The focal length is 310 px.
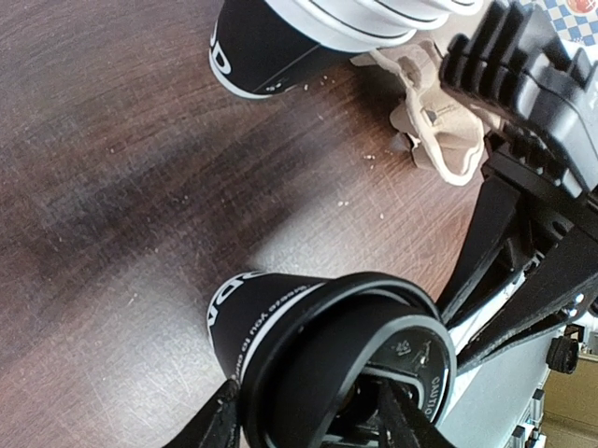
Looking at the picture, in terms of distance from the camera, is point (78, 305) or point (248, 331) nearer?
point (248, 331)

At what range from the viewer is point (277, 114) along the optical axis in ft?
0.668

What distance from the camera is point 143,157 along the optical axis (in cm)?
16.0

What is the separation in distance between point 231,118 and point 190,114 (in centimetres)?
2.7

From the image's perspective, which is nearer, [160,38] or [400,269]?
[160,38]

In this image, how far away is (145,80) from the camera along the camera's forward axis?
15.6 cm

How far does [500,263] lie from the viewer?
14.4 centimetres

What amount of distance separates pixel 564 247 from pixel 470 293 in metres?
0.060

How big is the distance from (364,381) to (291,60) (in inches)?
5.31

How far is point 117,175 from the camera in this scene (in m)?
0.153

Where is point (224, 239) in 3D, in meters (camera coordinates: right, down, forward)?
(-0.050, 0.004, 0.188)

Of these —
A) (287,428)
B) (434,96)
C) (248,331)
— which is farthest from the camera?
(434,96)

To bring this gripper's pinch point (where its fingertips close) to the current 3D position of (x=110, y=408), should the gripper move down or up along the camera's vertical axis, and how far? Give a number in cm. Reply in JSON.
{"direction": "down", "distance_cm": 5.6}

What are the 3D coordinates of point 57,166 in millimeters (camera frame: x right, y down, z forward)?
(-138, -37, 133)

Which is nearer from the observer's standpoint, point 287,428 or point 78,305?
point 287,428

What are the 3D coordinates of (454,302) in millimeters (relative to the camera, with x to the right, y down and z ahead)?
(65, 31, 126)

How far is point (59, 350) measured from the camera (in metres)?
0.134

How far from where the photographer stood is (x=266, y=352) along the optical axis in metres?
0.085

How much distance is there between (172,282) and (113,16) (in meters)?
0.174

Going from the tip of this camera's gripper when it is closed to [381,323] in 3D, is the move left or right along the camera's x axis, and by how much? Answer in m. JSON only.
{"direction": "right", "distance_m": 0.020}

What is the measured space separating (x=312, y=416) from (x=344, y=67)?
24.5 centimetres

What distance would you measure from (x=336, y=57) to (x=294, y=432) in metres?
0.143

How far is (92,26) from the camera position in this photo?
133 millimetres

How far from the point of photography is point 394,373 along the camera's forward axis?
0.091 metres

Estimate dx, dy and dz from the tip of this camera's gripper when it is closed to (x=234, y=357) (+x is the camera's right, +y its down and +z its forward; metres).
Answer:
(-0.029, -0.006, 0.018)

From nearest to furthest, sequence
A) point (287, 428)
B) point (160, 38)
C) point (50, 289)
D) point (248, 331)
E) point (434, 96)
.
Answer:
point (287, 428) → point (248, 331) → point (50, 289) → point (160, 38) → point (434, 96)

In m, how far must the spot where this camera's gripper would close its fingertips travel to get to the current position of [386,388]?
0.025
